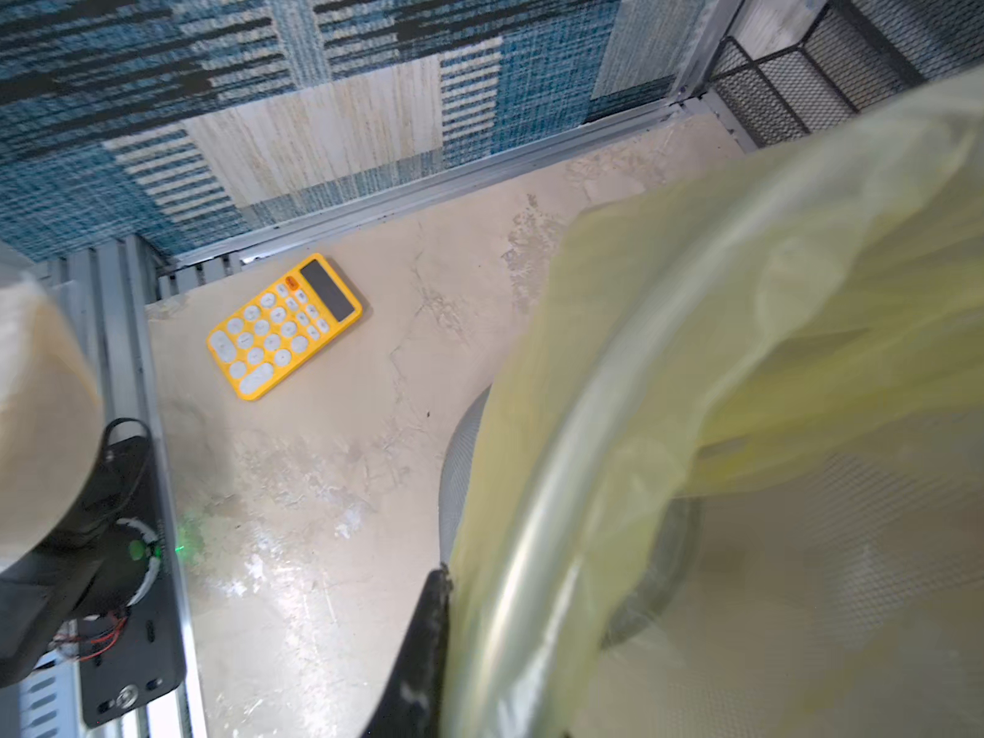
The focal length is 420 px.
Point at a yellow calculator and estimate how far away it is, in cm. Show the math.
Location: (283, 326)
Opposite edges: (223, 373), (341, 280)
Size in the image = sqrt((341 - 223)**2 + (373 - 280)**2) = 150 px
Real size ~ 14.1 cm
Distance = focal length * real size / size in the image = 420 * 14.1 / 150 = 39.5 cm
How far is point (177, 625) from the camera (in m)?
0.34
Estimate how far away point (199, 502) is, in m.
0.37
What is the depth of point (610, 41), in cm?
48.2
